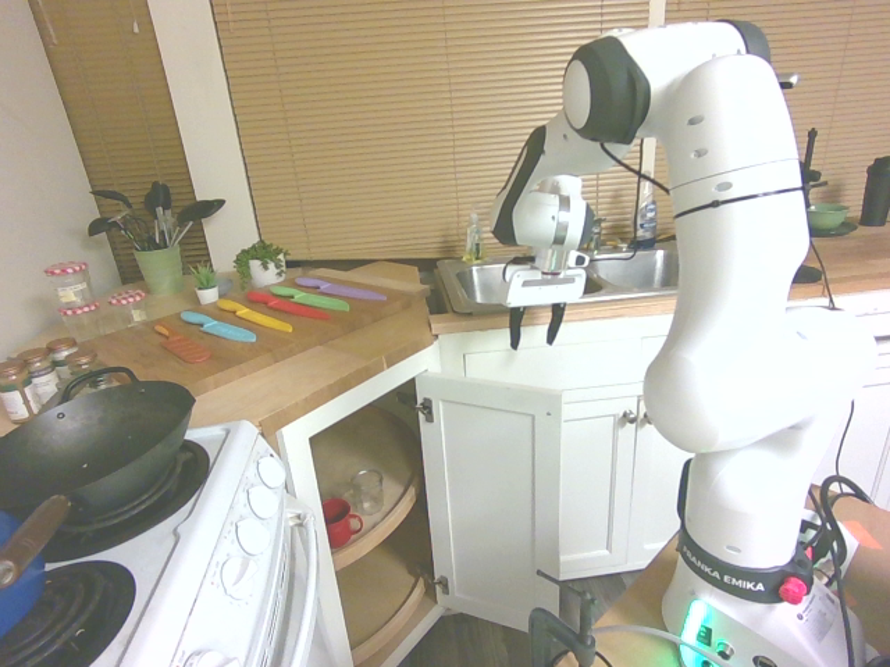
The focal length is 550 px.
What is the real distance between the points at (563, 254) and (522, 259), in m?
0.079
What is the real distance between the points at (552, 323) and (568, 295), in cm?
6.8
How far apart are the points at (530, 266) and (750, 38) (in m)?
0.567
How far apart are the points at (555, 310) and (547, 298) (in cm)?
5.3
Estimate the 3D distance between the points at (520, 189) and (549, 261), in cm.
22.5
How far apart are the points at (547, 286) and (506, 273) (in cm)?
9.8
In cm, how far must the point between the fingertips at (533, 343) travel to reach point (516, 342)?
5.1
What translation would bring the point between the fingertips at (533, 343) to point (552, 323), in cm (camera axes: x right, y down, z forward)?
4.1, -4.4, -0.1
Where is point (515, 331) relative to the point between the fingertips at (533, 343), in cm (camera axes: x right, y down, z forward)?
-4.3, -2.6, -3.9
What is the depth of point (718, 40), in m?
0.545
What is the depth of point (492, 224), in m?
0.958
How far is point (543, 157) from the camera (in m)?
0.790
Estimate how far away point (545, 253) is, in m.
1.048
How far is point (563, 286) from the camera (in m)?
1.119
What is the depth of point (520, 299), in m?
1.076
